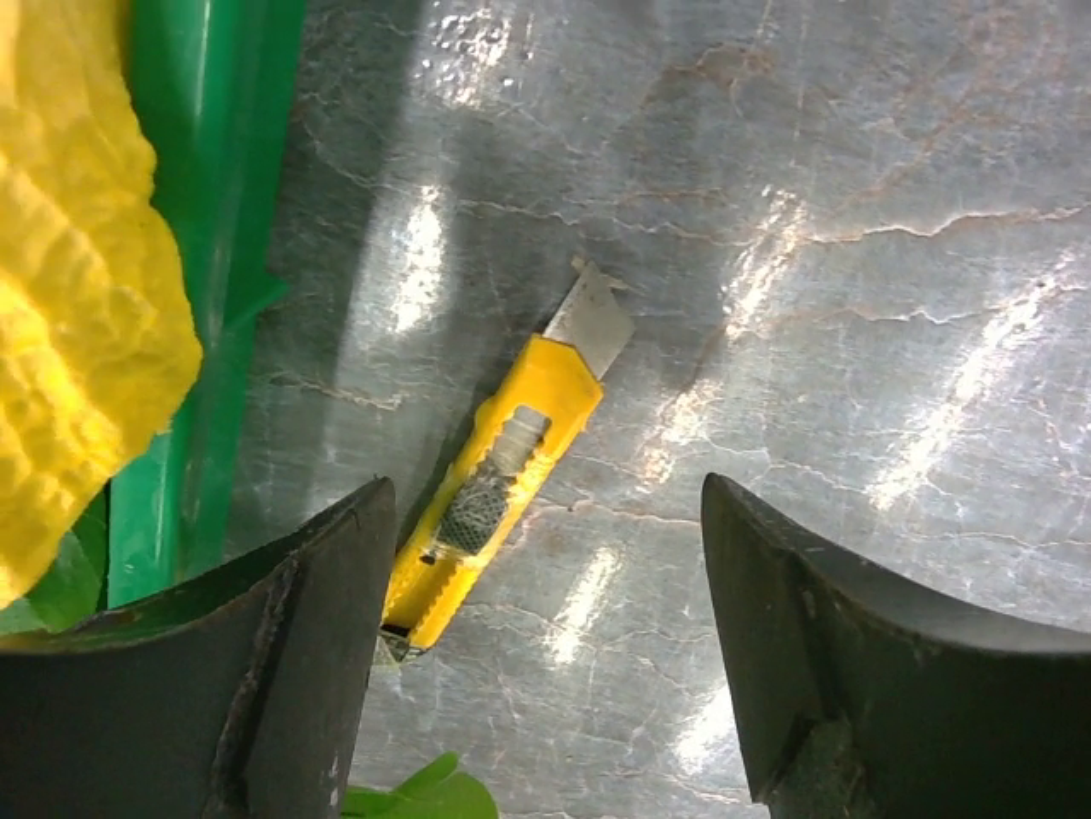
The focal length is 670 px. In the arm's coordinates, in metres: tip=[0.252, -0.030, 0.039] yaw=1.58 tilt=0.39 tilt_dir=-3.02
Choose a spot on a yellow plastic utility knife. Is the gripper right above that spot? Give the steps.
Yellow plastic utility knife: pixel (542, 405)
Spot straight below the gripper: (549, 451)
Error right in the picture ≈ -0.002 m
Error up in the picture ≈ 0.013 m
Picture right, in the arm's axes = (cos(yaw), sin(yaw)) = (cos(1.58), sin(1.58)) = (-0.009, 1.000)
Picture up, in the arm's axes = (-sin(yaw), cos(yaw)) = (-1.000, -0.009)
Move = error right * picture right + error up * picture up = -0.002 * (-0.009, 1.000) + 0.013 * (-1.000, -0.009) = (-0.013, -0.002) m
Goal = tip + move = (0.252, -0.030) + (-0.013, -0.002) = (0.239, -0.032) m
Distance to move = sqrt((-0.013)^2 + (-0.002)^2) = 0.013 m
Lined up (within 0.02 m)? 0.013 < 0.02, so yes
